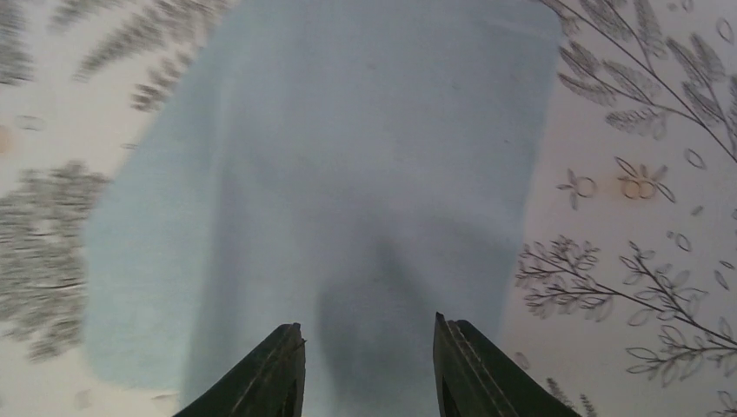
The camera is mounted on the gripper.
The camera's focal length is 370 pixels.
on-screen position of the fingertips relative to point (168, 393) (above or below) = above
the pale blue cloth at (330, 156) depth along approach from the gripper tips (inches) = 1.4
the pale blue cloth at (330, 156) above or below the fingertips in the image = above
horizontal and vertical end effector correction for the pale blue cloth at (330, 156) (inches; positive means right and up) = [-0.6, 1.5]
